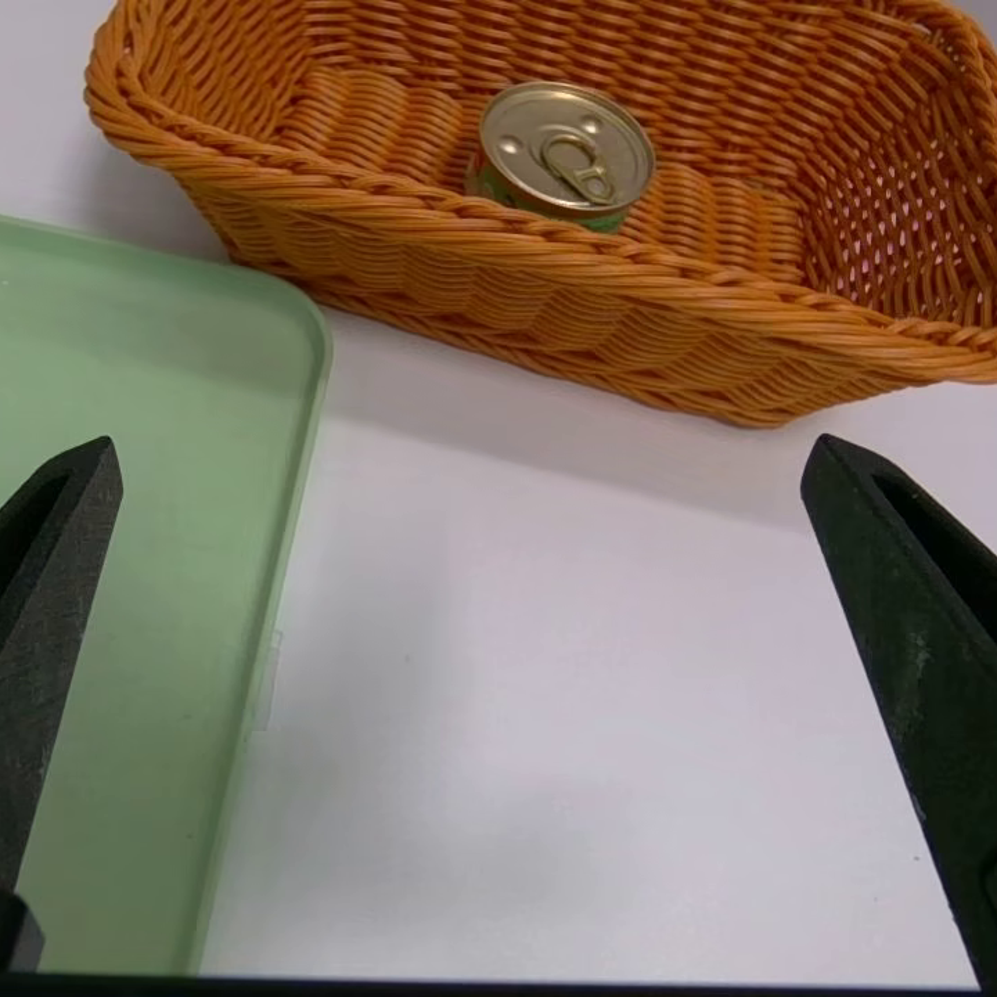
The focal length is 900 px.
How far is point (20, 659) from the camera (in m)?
0.086
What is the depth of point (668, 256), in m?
0.248
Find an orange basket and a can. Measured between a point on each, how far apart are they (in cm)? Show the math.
Orange basket: at (334, 87), depth ~ 38.4 cm
Can: at (561, 164), depth ~ 32.8 cm
Difference across the image ~ 10.2 cm
Depth difference = 38.4 - 32.8 = 5.6 cm
Distance = sqrt(difference across the image**2 + depth difference**2) = sqrt(10.2**2 + 5.6**2) = 11.6 cm
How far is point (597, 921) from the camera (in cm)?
24.5
